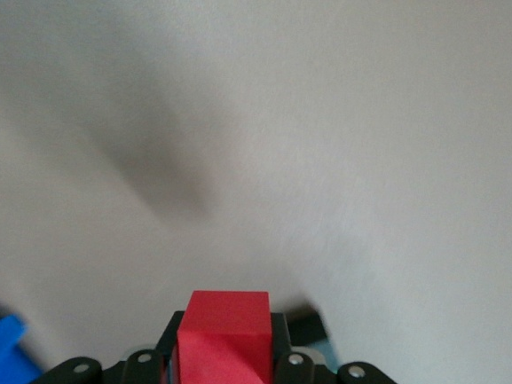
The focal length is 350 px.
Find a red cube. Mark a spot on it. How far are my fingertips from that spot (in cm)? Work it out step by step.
Where the fingertips would meet: pixel (228, 346), depth: about 16.4 cm
Red cube: pixel (224, 330), depth: about 12.4 cm
Ahead = object depth - fingertip depth = 12.4 - 16.4 = -4.0 cm
Right of the fingertips: about 0.1 cm
Down from the fingertips: about -2.1 cm
Straight-line distance = sqrt(ahead^2 + right^2 + down^2) = sqrt((-4.0)^2 + 0.1^2 + (-2.1)^2) = 4.5 cm
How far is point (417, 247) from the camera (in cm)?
25.5
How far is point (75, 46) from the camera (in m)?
0.20
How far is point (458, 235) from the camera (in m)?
0.25
